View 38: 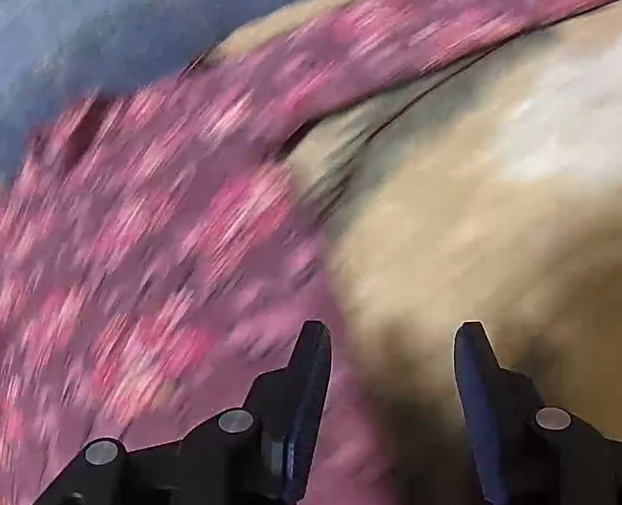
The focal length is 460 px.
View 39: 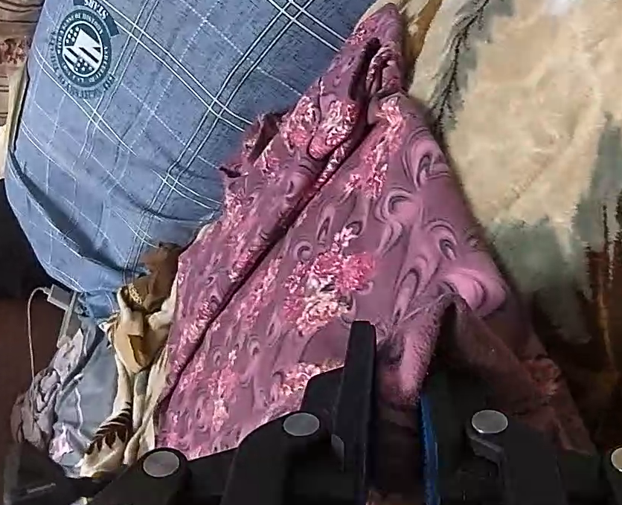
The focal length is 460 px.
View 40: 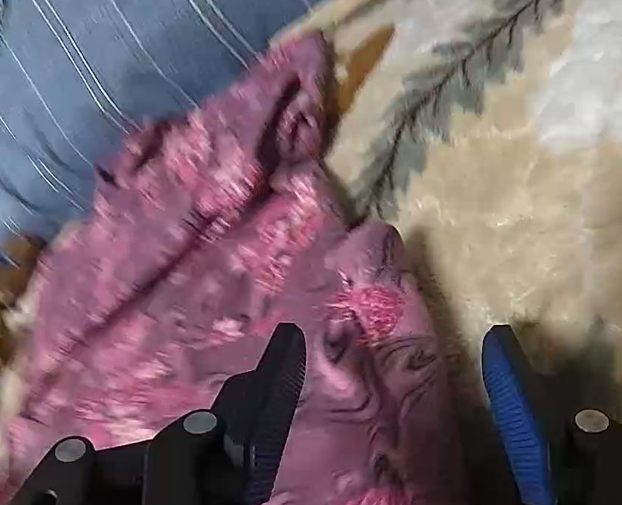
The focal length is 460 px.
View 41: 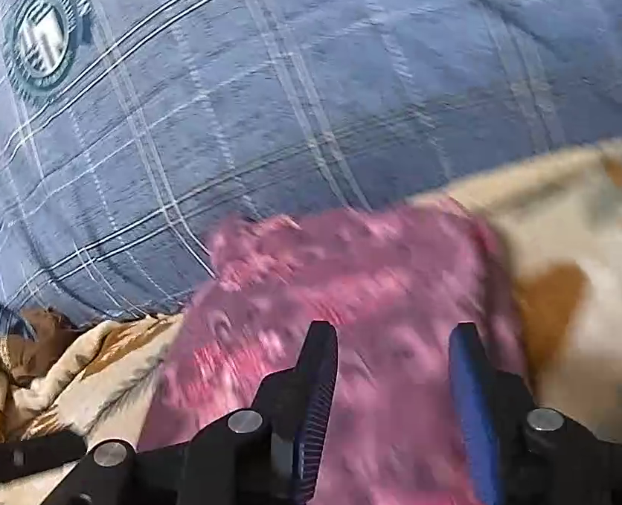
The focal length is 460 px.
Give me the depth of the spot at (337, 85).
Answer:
Roughly 30 cm.
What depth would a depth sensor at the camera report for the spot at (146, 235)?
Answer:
It's roughly 40 cm from the lens.
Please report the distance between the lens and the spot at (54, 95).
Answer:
38 cm or so.
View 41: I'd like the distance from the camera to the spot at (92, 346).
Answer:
Roughly 47 cm from the viewpoint.
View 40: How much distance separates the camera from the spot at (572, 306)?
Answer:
About 10 cm from the camera.
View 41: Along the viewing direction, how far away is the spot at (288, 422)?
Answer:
9 cm, roughly.
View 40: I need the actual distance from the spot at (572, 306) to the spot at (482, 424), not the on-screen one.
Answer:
~4 cm
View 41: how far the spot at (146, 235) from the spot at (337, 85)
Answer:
22 cm
